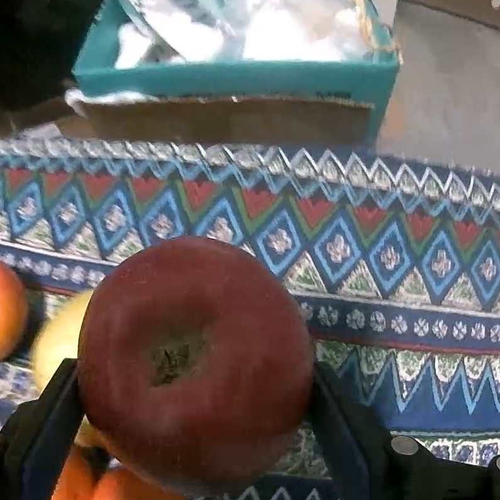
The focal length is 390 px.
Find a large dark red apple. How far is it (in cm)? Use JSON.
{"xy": [196, 349], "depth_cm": 8.9}
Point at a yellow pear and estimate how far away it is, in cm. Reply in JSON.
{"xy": [56, 343], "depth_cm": 17.0}
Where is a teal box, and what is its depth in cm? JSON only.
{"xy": [362, 82], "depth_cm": 34.1}
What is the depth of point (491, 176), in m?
0.213
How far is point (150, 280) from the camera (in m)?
0.095
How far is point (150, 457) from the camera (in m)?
0.087
